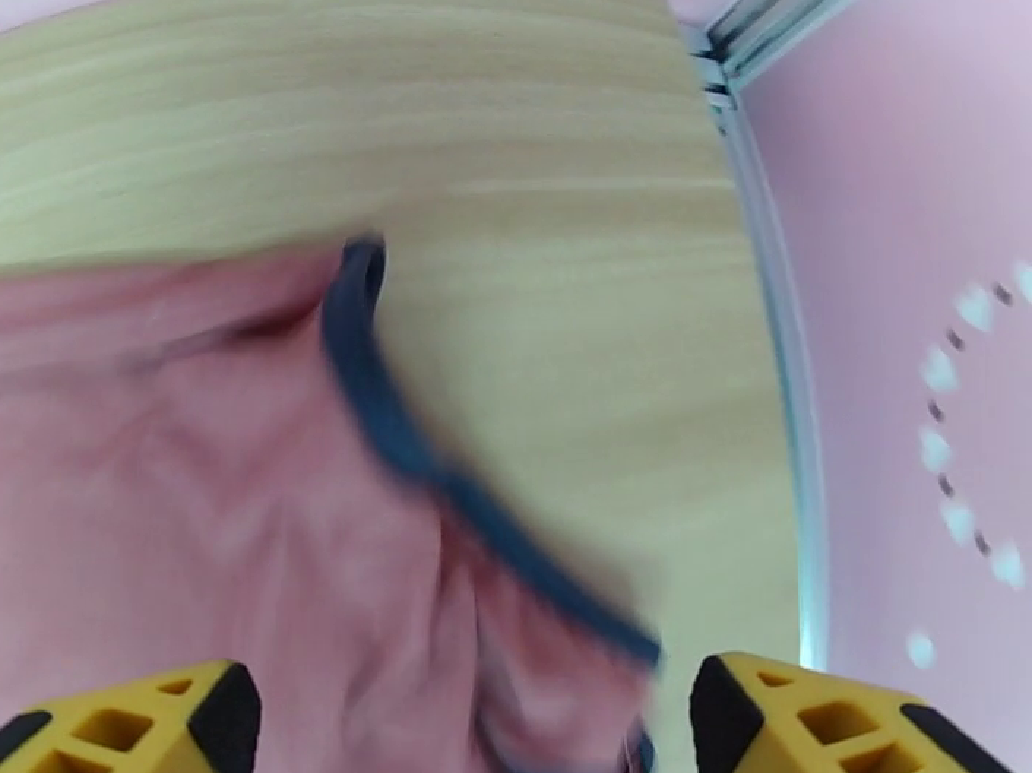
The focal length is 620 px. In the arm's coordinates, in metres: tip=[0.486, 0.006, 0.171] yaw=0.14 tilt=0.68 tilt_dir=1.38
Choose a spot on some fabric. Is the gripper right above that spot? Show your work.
Fabric: pixel (141, 471)
Spot straight below the gripper: (372, 574)
Error right in the image ≈ -0.098 m
Error up in the image ≈ 0.039 m
Image right, in the arm's axes = (cos(yaw), sin(yaw)) = (cos(0.14), sin(0.14)) = (0.990, 0.140)
Image up, in the arm's axes = (-sin(yaw), cos(yaw)) = (-0.140, 0.990)
Move = error right × image right + error up × image up = -0.098 × (0.990, 0.140) + 0.039 × (-0.140, 0.990) = (-0.102, 0.025) m
Target = tip + move = (0.486, 0.006) + (-0.102, 0.025) = (0.384, 0.031) m
Distance to move = √((-0.102)² + 0.025²) = 0.105 m
Lined up (within 0.02 m)? 0.105 ≥ 0.02, so no
